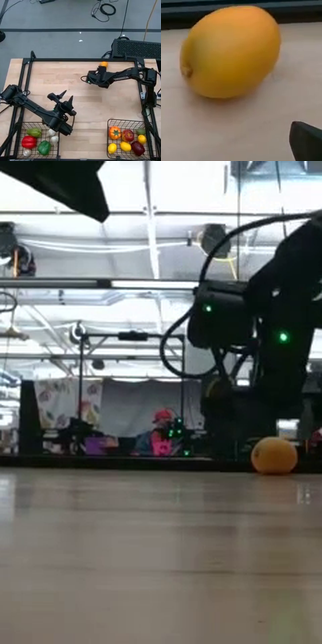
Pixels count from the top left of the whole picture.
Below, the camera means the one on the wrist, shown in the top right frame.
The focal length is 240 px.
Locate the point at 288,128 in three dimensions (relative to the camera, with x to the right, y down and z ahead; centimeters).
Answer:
(3.2, 3.4, 17.7)

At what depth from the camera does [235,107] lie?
0.18 metres

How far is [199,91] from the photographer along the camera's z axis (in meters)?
0.16

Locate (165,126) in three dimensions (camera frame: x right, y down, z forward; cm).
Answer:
(-5.4, 3.3, 15.9)

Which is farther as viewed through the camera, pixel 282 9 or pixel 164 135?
pixel 282 9

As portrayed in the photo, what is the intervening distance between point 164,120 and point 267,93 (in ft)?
0.27

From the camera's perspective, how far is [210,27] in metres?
0.15

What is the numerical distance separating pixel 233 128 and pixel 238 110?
15 mm

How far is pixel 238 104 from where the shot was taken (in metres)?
0.18

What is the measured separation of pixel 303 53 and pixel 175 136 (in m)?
0.13

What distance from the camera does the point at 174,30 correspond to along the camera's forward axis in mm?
211

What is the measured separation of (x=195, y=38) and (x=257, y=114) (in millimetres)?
72

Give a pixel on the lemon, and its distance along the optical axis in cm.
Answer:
[231,51], 14.6 cm

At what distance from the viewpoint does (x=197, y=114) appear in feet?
0.55

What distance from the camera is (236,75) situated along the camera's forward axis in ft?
0.50

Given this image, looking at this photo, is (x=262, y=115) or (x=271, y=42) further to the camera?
(x=262, y=115)

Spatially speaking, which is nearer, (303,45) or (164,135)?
(164,135)

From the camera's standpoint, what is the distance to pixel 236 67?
14.9cm
